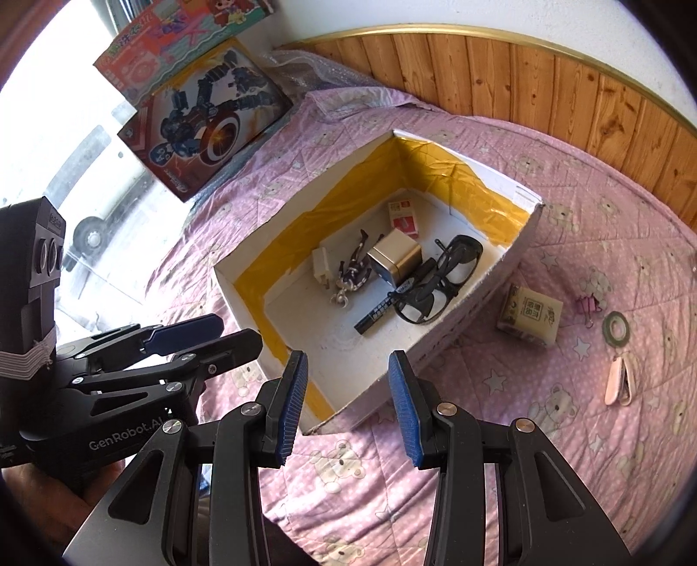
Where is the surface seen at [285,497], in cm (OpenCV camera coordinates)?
(-7.4, 25.6, 25.0)

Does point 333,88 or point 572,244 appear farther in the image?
point 333,88

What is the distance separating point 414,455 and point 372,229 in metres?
0.36

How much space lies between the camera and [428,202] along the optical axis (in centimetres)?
39.3

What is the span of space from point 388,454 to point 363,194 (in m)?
0.34

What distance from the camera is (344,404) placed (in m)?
0.29

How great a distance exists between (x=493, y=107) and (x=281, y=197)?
1.666 feet

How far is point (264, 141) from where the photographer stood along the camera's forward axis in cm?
63.9

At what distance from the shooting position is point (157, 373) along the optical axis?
91 mm

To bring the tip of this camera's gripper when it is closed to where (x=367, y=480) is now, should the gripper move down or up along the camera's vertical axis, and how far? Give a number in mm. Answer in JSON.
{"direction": "down", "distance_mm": 175}

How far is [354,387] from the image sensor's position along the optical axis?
29.9 centimetres

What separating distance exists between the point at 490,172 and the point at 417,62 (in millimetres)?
441

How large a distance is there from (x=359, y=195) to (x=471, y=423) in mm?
351

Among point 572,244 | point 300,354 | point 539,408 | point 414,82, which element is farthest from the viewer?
point 414,82

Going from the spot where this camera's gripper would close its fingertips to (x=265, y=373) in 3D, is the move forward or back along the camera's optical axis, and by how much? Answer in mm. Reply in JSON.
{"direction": "forward", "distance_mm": 77}

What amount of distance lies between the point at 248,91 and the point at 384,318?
0.74 metres

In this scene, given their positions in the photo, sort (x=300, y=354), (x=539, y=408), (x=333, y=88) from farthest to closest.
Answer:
(x=333, y=88), (x=539, y=408), (x=300, y=354)

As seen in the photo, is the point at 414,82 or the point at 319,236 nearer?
the point at 319,236

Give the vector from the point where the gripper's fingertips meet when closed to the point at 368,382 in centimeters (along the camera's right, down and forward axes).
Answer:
(2.6, 7.2, 16.9)

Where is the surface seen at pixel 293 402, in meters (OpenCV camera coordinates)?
(-0.019, 0.041, 0.090)

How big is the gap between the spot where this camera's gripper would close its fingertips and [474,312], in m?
0.18

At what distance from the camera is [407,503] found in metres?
0.21

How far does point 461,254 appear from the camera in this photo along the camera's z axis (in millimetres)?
313

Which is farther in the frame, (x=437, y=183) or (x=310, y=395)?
(x=437, y=183)

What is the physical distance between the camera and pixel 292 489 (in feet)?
0.83

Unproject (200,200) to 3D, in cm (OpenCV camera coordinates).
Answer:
(-37.5, -23.0, 59.8)

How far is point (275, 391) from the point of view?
0.294ft
